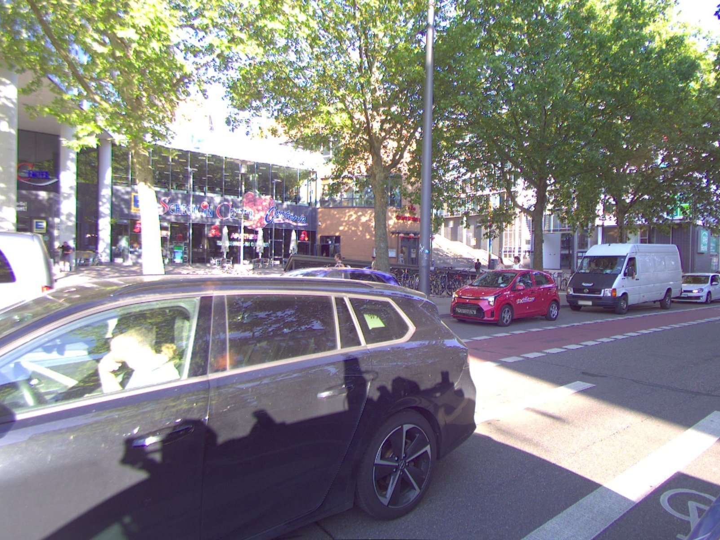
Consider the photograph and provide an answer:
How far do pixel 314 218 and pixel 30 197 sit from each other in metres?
23.6

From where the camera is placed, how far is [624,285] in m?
14.9

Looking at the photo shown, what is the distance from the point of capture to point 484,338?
924cm

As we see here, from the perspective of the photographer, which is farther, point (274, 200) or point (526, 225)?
point (526, 225)

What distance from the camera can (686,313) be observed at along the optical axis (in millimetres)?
14359

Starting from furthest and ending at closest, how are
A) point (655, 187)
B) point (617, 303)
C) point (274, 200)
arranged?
point (274, 200) > point (655, 187) > point (617, 303)

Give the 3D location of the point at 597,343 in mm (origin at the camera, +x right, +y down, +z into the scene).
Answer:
(4701, 1404, 8629)

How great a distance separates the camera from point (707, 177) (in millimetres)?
28414

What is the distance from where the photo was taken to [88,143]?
36.9 feet

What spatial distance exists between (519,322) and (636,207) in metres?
30.2

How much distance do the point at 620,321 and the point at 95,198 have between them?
37.0 meters

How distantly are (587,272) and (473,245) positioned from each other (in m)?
63.4

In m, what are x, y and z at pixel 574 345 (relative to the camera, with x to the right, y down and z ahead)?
(4.15, 1.41, 8.46)

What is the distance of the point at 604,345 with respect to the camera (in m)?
8.48

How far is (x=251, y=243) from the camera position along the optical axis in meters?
42.9

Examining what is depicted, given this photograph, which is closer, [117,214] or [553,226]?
[117,214]

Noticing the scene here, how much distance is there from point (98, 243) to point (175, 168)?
1615cm

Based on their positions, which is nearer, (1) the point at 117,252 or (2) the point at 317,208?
(1) the point at 117,252

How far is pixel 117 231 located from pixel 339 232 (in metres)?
19.4

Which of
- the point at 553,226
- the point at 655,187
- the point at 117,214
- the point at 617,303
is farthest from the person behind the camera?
the point at 553,226

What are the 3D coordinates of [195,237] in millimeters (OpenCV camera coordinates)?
(-14342, -2766, 40028)

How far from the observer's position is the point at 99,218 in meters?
35.0

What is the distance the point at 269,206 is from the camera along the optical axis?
4382 cm
